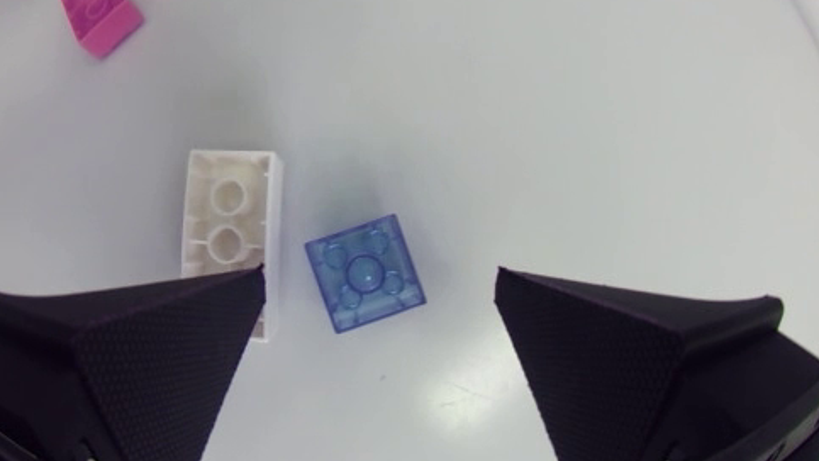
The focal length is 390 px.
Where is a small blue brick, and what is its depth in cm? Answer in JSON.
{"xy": [360, 260], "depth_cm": 12.5}
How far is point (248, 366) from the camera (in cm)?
13.1
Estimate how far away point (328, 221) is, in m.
0.14
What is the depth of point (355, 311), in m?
0.12
